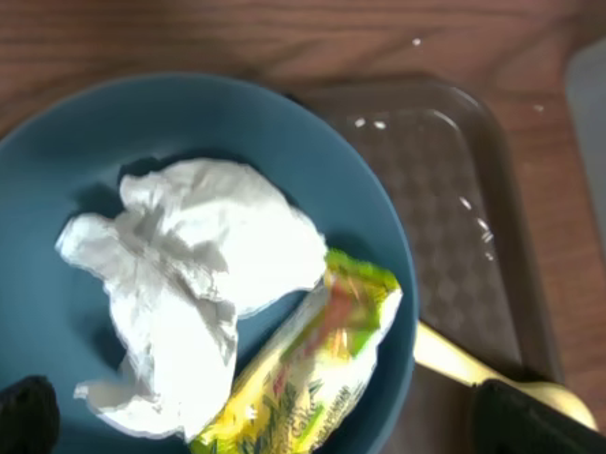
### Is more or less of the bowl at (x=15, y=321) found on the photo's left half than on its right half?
more

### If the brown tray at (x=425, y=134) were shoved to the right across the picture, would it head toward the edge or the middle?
the edge

